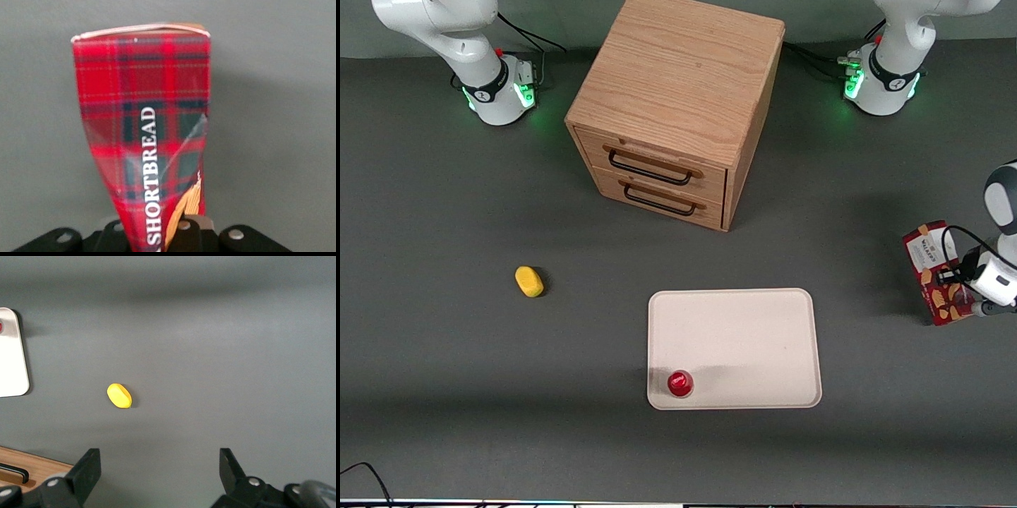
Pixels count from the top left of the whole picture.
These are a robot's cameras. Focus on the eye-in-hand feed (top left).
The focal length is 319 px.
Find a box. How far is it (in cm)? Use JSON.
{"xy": [146, 124], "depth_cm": 9.3}
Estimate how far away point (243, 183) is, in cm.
26.6
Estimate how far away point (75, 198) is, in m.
0.259
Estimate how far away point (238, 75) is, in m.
0.241
